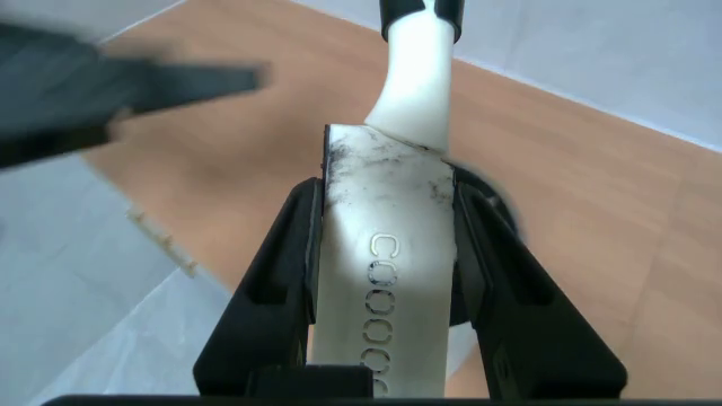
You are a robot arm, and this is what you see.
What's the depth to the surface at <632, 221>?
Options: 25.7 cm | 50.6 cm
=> 50.6 cm
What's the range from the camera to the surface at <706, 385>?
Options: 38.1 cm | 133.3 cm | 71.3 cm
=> 38.1 cm
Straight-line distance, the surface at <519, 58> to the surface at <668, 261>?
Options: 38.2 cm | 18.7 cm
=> 38.2 cm
